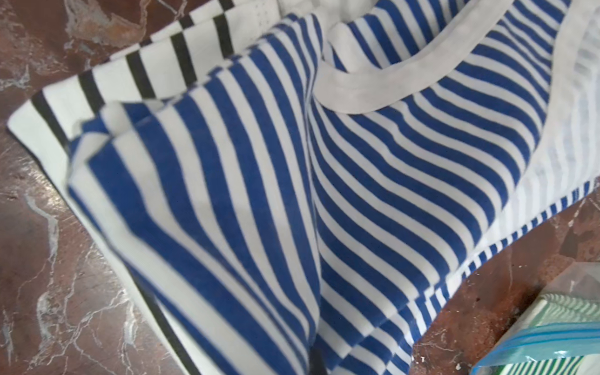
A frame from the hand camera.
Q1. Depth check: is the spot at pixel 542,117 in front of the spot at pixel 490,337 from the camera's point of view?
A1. yes

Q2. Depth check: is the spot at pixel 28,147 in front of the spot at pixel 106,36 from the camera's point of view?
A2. yes

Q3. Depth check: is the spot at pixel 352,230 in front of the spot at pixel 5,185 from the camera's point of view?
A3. yes

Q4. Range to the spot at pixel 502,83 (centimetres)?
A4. 15 centimeters

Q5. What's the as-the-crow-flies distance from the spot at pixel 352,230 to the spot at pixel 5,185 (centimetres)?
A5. 18 centimeters

